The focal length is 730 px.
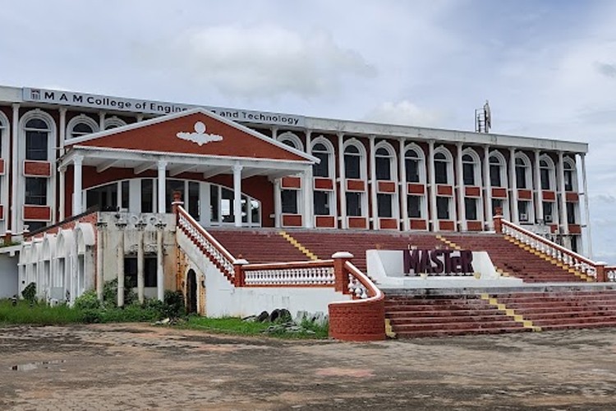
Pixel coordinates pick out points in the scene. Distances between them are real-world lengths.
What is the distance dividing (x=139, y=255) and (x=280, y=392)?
17413 millimetres

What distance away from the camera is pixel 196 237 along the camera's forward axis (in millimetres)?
25344

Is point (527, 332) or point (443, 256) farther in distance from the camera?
point (443, 256)

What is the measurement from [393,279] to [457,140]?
88.7 ft

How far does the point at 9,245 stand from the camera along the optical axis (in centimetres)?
3359

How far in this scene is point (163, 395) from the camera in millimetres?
9078

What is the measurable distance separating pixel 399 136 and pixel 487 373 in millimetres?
34957

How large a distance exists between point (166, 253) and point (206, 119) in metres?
7.89

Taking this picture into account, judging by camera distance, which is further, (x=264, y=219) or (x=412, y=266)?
(x=264, y=219)

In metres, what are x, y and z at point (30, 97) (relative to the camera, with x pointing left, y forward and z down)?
(13.21, 34.97, -5.15)

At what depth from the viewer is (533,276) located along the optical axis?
27.6 meters

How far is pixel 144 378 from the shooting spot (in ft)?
34.8

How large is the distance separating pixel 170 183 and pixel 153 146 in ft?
14.7

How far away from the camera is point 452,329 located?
57.7 ft

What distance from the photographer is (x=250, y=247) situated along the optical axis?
2747cm

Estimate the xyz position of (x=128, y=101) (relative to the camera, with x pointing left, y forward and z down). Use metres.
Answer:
(9.00, 36.81, -5.21)

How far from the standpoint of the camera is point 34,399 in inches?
349

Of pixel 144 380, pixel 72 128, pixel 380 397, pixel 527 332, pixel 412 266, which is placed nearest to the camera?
pixel 380 397

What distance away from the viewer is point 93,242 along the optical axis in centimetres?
2548

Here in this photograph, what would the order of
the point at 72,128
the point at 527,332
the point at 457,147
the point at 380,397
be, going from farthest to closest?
the point at 457,147, the point at 72,128, the point at 527,332, the point at 380,397

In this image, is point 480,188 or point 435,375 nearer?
point 435,375

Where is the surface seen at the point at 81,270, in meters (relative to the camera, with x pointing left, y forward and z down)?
(8.19, 26.56, 2.33)

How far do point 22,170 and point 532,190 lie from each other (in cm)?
3245
